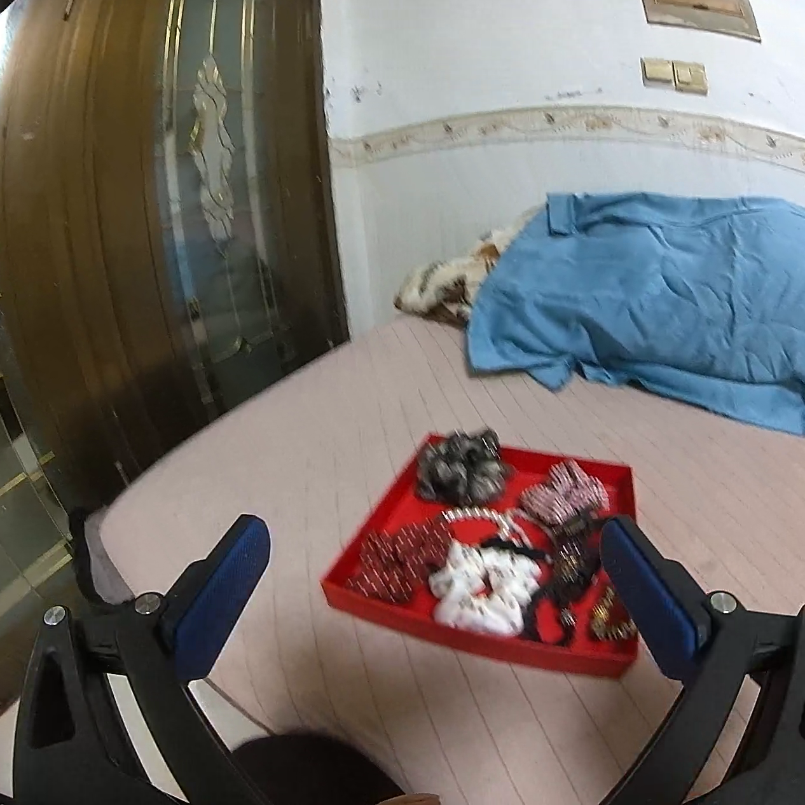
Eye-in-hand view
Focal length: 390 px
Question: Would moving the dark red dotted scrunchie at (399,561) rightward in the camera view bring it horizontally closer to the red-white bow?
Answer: Yes

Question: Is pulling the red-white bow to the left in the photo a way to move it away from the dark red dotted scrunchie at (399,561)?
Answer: No

